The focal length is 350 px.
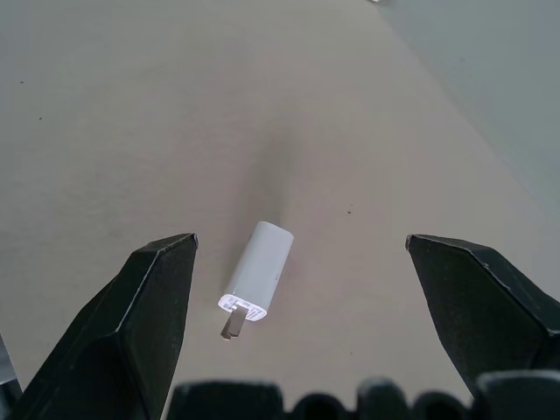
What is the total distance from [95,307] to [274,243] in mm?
129

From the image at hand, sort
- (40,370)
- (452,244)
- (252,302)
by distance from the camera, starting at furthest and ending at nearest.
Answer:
1. (252,302)
2. (452,244)
3. (40,370)

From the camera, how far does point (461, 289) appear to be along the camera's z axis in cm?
7.7

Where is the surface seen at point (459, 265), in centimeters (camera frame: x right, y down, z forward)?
(4.2, 1.3, 7.7)

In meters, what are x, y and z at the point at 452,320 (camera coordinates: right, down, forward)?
(0.041, 0.026, 0.080)

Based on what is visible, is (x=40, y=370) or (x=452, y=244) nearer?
(x=40, y=370)

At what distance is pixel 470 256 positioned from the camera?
74 mm

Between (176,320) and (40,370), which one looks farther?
(176,320)

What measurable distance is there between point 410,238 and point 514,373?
4.6cm

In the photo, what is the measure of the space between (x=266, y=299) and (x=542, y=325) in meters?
0.125

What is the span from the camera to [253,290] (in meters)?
0.170

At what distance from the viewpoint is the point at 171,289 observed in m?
0.079

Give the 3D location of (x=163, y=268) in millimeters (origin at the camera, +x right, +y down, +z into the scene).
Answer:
(-24, 13, 75)

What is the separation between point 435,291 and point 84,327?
0.079m

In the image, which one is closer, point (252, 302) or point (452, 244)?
point (452, 244)

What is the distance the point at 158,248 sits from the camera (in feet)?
0.261

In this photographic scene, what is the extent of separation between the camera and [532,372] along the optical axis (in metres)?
0.060

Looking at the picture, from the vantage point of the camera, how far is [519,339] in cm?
6.1

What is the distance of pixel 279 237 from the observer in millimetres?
191

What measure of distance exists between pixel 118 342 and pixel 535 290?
0.076m

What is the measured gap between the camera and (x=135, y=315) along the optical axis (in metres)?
0.062

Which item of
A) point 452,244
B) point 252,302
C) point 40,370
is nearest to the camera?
point 40,370

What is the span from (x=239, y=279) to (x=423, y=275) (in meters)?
0.100
